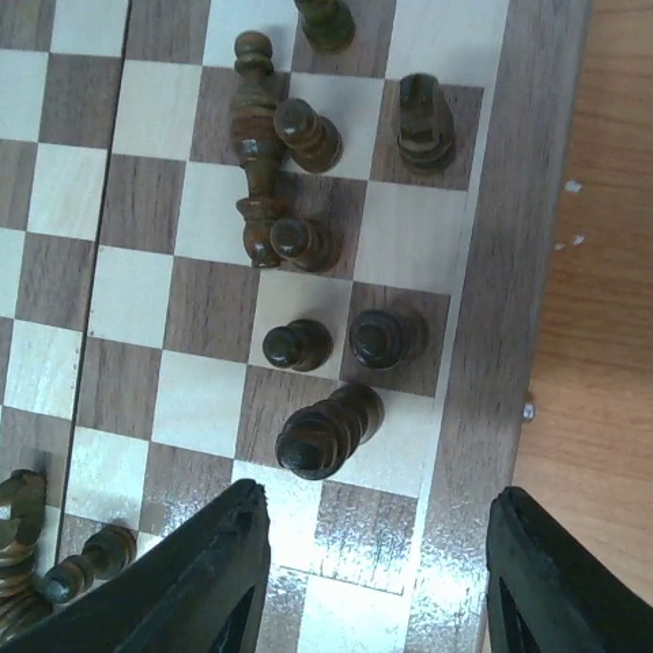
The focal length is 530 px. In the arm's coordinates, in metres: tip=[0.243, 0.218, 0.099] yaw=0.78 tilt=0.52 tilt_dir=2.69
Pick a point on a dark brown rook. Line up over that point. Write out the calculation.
Dark brown rook: at (324, 434)
Spot straight below the gripper: (426, 434)
Gap right in the image: about -0.016 m
Gap up in the image: about 0.009 m
Image right, in the arm's axes = (cos(yaw), sin(yaw)) = (cos(0.78), sin(0.78)) = (0.711, 0.703)
Image up, in the arm's axes = (-sin(yaw), cos(yaw)) = (-0.703, 0.711)
Move = gap right * image right + gap up * image up = -0.016 * (0.711, 0.703) + 0.009 * (-0.703, 0.711) = (-0.018, -0.005) m
Goal = tip + move = (0.243, 0.218) + (-0.018, -0.005) = (0.225, 0.213) m
Length of the move = sqrt((-0.018)^2 + (-0.005)^2) = 0.019 m
Lined up already (within 0.02 m)? 0.019 < 0.02, so yes
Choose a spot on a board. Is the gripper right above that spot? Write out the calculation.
Board: at (109, 316)
Spot straight below the gripper: (426, 434)
Gap right in the image: about -0.105 m
Gap up in the image: about 0.036 m
Image right, in the arm's axes = (cos(yaw), sin(yaw)) = (cos(0.78), sin(0.78)) = (0.711, 0.703)
Image up, in the arm's axes = (-sin(yaw), cos(yaw)) = (-0.703, 0.711)
Move = gap right * image right + gap up * image up = -0.105 * (0.711, 0.703) + 0.036 * (-0.703, 0.711) = (-0.100, -0.048) m
Goal = tip + move = (0.243, 0.218) + (-0.100, -0.048) = (0.143, 0.170) m
Length of the move = sqrt((-0.100)^2 + (-0.048)^2) = 0.111 m
Lined up (within 0.02 m)? 0.111 >= 0.02, so no
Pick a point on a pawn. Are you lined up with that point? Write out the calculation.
Pawn: at (299, 346)
Spot straight below the gripper: (426, 434)
Gap right in the image: about -0.031 m
Gap up in the image: about 0.027 m
Image right, in the arm's axes = (cos(yaw), sin(yaw)) = (cos(0.78), sin(0.78)) = (0.711, 0.703)
Image up, in the arm's axes = (-sin(yaw), cos(yaw)) = (-0.703, 0.711)
Move = gap right * image right + gap up * image up = -0.031 * (0.711, 0.703) + 0.027 * (-0.703, 0.711) = (-0.041, -0.003) m
Goal = tip + move = (0.243, 0.218) + (-0.041, -0.003) = (0.202, 0.215) m
Length of the move = sqrt((-0.041)^2 + (-0.003)^2) = 0.041 m
Lined up (within 0.02 m)? 0.041 >= 0.02, so no
